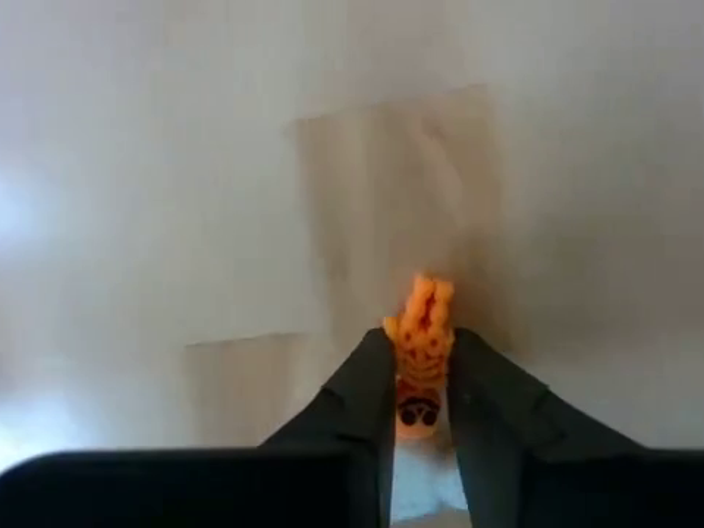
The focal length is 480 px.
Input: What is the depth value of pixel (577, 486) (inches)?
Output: It's about 1.9in away.
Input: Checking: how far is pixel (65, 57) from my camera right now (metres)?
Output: 0.114m.
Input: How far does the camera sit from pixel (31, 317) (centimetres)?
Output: 13.0cm, roughly.
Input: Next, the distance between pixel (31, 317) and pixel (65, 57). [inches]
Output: I'd say 2.6in.
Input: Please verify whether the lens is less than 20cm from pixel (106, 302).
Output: Yes
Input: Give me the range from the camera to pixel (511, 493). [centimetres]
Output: About 6.4cm from the camera.
